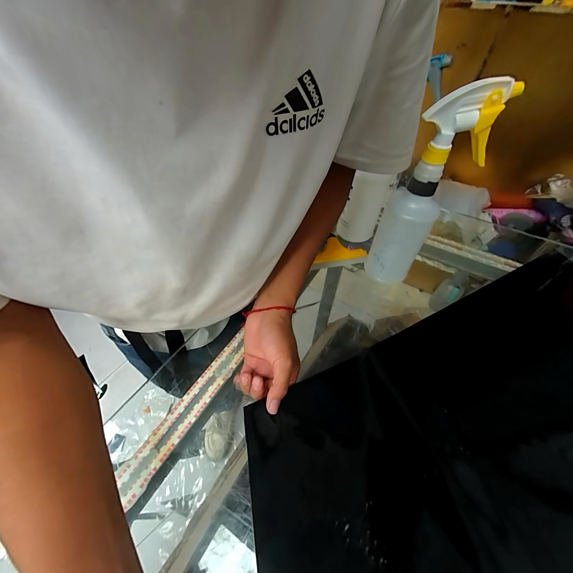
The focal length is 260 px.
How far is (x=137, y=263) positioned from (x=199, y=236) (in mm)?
60

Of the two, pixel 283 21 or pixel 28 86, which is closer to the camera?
pixel 28 86

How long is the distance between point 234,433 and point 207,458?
0.14m

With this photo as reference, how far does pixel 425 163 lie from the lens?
1.202ft

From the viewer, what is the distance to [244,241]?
0.853 feet

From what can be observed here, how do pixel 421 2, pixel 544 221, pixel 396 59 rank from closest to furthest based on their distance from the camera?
pixel 421 2 < pixel 396 59 < pixel 544 221

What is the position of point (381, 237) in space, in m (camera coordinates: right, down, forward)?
(0.172, -0.089, 0.465)

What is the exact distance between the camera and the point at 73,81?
128 mm

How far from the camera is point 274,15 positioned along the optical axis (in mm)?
152

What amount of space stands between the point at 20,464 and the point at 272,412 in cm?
22.0

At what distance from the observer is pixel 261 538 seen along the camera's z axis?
10.04 inches

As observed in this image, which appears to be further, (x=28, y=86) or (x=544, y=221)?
(x=544, y=221)

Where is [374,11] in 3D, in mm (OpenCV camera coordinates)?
(60, -187, 176)

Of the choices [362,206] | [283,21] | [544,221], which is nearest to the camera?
[283,21]

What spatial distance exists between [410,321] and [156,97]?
3.100 feet

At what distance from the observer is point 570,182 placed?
4.414ft

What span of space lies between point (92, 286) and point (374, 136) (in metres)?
0.32

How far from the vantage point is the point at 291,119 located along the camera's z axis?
0.651 feet

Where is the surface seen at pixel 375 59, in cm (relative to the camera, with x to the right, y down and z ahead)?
(7.4, -18.7, 21.3)

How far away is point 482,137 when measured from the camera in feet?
1.11

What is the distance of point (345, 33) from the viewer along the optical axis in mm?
179

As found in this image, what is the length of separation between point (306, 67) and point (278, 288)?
24.2cm

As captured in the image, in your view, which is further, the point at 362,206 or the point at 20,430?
the point at 362,206
